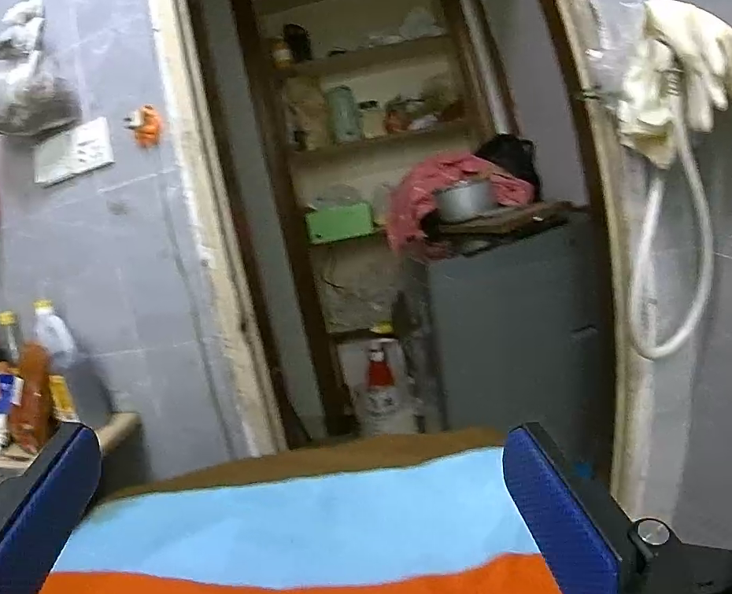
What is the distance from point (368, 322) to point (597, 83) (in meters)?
1.49

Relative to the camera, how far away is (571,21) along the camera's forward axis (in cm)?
70.0

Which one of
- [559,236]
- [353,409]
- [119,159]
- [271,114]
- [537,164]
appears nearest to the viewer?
[119,159]

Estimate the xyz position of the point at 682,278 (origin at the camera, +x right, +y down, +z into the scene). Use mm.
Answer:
(568, -29, 726)

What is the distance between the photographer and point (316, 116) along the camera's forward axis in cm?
194.9

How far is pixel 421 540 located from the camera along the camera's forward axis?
1.276 feet

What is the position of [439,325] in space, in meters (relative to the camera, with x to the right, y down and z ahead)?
(0.176, 0.067, 1.147)

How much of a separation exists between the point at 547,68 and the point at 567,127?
190mm

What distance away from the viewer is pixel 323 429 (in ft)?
7.05

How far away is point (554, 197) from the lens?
5.068 ft

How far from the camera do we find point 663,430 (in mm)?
806

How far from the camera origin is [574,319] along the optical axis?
1169 mm

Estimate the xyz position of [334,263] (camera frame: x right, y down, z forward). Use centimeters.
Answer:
(-13.5, -14.1, 206.4)

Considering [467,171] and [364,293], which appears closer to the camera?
[467,171]

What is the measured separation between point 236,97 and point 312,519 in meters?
1.86

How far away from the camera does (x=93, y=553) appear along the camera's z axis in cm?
39.3

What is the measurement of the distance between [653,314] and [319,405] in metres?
1.62

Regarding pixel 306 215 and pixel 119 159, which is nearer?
pixel 119 159

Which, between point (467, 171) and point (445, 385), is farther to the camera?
point (467, 171)

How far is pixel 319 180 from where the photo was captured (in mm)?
2059

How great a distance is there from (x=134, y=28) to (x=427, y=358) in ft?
3.84

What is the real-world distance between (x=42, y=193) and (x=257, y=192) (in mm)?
1250

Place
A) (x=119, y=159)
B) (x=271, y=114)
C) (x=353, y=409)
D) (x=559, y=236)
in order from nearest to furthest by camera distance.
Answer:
(x=119, y=159) → (x=559, y=236) → (x=271, y=114) → (x=353, y=409)
